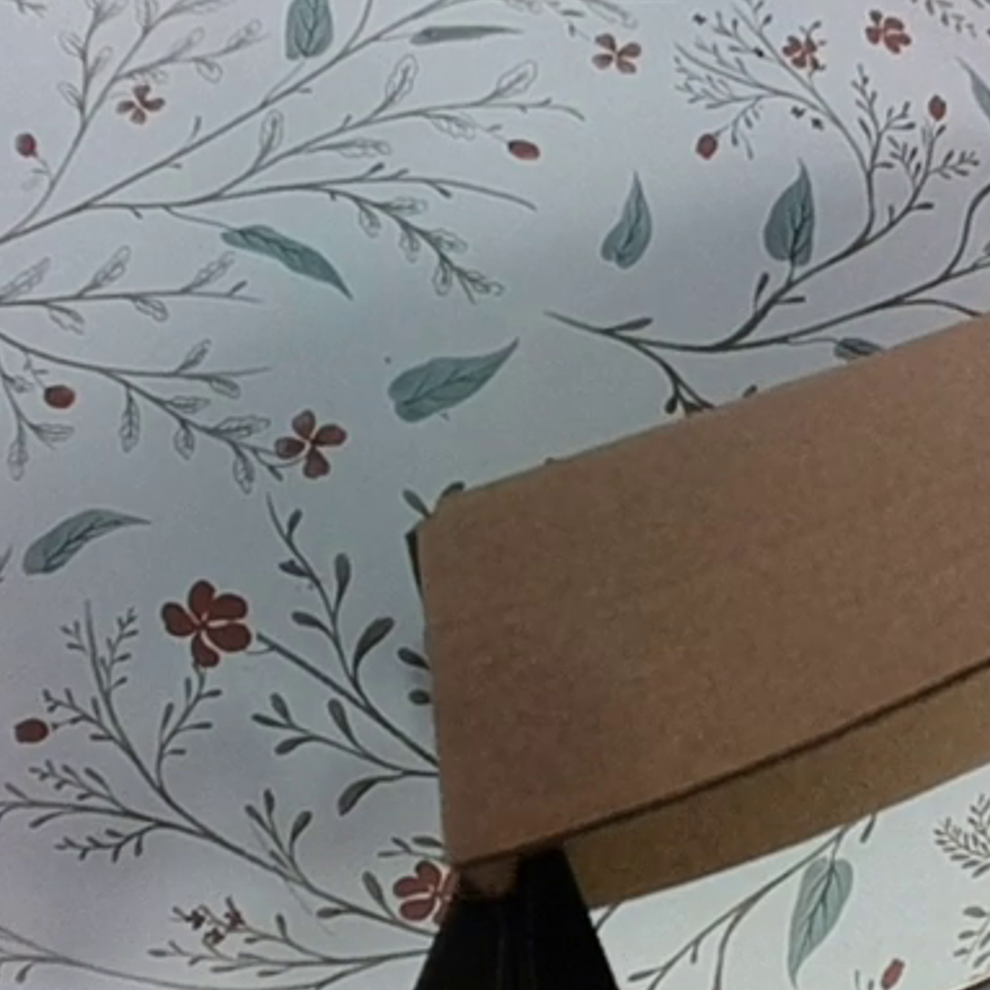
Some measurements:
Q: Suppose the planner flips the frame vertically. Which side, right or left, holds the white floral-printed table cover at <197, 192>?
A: left
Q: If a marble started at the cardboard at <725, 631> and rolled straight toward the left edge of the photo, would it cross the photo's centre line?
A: yes
